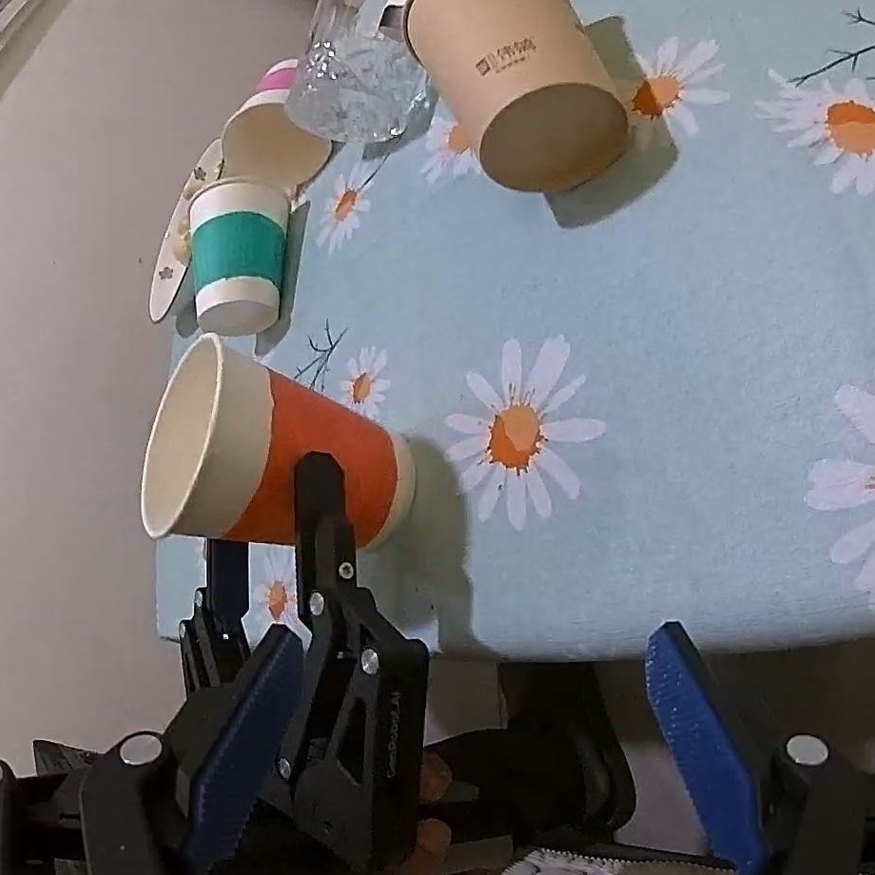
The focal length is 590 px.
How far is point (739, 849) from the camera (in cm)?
6.4
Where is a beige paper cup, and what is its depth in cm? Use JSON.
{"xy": [495, 29], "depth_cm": 14.5}
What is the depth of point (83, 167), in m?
0.740
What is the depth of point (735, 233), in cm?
14.2
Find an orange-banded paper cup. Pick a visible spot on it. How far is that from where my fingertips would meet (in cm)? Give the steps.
Where the fingertips would meet: at (475, 649), depth ≈ 12.9 cm
Orange-banded paper cup: at (231, 434), depth ≈ 16.7 cm
Ahead = object depth - fingertip depth = 16.7 - 12.9 = 3.8 cm
Right of the fingertips ≈ -7.4 cm
Down from the fingertips ≈ -5.3 cm
Distance = sqrt(ahead^2 + right^2 + down^2) = sqrt(3.8^2 + (-7.4)^2 + (-5.3)^2) = 9.9 cm
